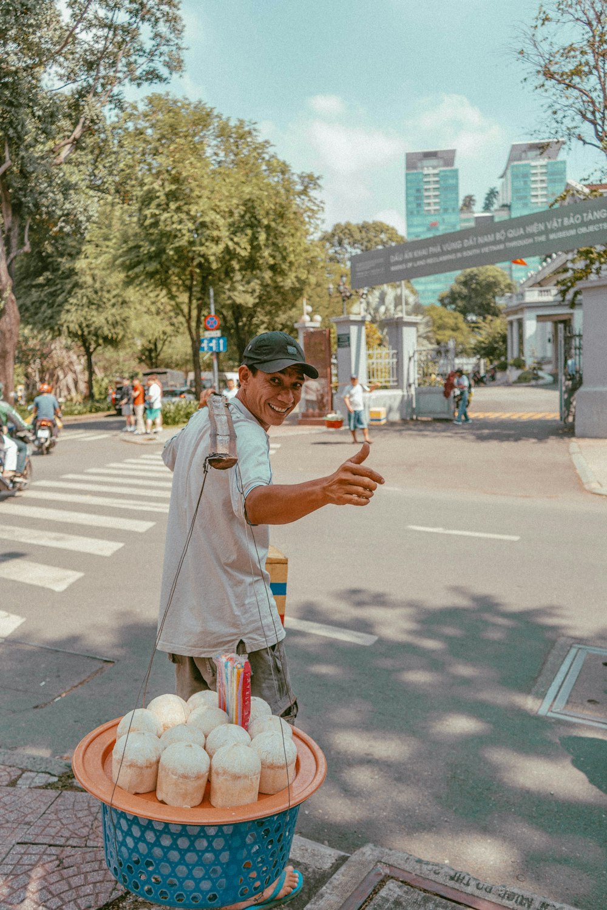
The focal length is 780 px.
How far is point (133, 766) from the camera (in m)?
2.057
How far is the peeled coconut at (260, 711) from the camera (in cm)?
237.5
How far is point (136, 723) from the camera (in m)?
2.191
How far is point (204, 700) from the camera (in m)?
2.383
